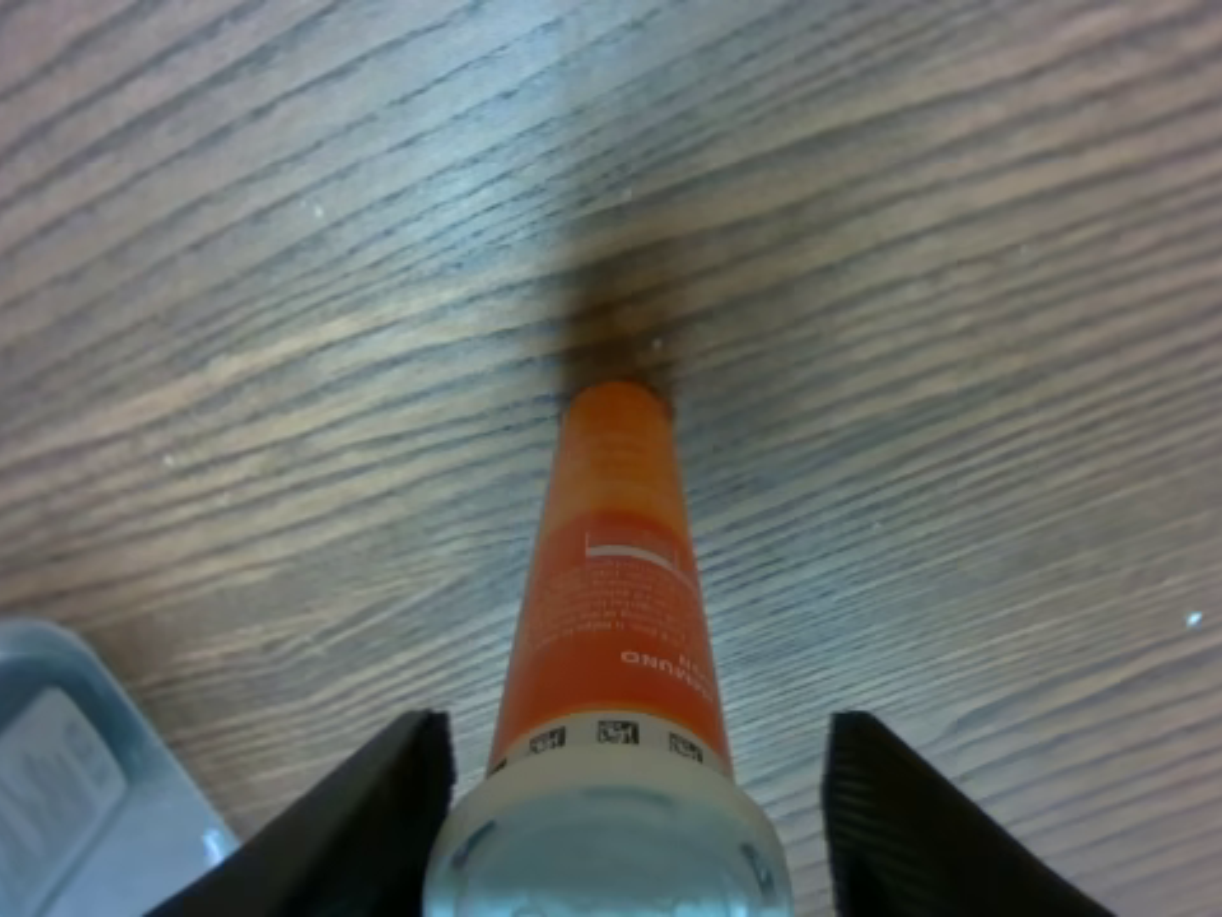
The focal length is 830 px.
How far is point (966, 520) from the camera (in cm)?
21.2
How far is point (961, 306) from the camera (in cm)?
19.3
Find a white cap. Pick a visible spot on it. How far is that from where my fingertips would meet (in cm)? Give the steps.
Where the fingertips would meet: at (622, 758), depth ~ 9.5 cm
White cap: at (607, 829), depth ~ 7.3 cm
Forward = object depth - fingertip depth = 7.3 - 9.5 = -2.2 cm
Right of the fingertips ~ -0.1 cm
Down from the fingertips ~ -0.2 cm
Distance = sqrt(forward**2 + right**2 + down**2) = sqrt((-2.2)**2 + (-0.1)**2 + (-0.2)**2) = 2.2 cm
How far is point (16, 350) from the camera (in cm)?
19.5
